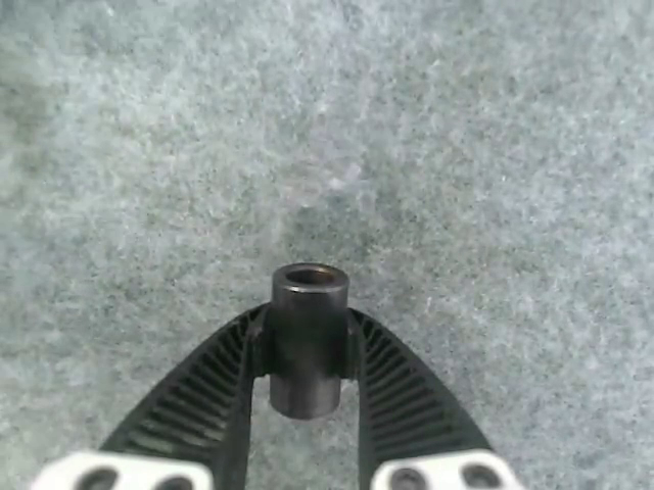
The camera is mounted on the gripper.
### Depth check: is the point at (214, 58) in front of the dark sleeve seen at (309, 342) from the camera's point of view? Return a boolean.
false

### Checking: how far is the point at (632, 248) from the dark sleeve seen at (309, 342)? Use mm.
111

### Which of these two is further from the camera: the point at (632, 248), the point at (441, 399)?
point at (632, 248)

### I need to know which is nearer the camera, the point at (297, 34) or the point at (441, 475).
point at (441, 475)

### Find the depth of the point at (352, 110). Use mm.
138

